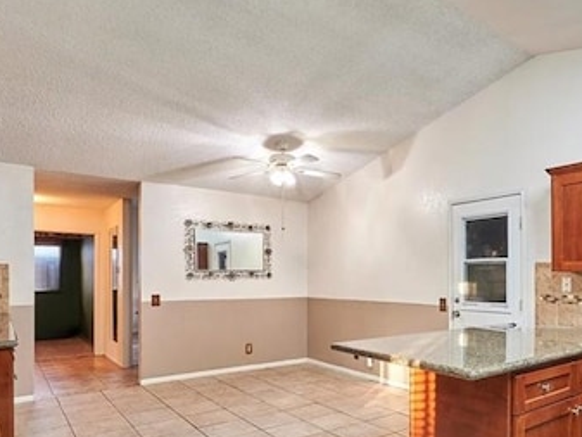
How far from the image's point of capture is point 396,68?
389cm

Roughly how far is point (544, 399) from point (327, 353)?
176 inches

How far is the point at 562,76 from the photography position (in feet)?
11.8

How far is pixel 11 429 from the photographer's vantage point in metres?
3.20

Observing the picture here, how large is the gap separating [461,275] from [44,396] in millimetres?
4470

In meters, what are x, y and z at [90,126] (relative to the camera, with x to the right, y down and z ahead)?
(-1.63, -0.74, 4.71)

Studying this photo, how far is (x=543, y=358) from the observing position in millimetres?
1943

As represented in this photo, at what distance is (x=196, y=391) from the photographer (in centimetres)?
537

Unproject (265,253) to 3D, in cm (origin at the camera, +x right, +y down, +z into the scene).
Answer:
(-29, 48, 666)

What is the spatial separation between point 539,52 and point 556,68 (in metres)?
0.18

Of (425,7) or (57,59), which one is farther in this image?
(57,59)

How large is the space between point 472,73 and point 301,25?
1576 mm

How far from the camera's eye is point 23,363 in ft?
17.7

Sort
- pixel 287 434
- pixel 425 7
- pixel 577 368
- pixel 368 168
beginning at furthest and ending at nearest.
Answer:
1. pixel 368 168
2. pixel 287 434
3. pixel 425 7
4. pixel 577 368

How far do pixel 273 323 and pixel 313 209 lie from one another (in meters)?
1.64

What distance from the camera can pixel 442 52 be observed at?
12.2ft

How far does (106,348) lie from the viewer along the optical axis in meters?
8.02

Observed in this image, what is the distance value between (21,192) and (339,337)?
3666mm

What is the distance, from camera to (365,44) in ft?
11.7

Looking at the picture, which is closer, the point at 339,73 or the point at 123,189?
the point at 339,73

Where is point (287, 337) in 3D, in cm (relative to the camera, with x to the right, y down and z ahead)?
(-2, 165, 668)

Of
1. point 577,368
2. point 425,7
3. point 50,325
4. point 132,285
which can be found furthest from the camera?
point 50,325
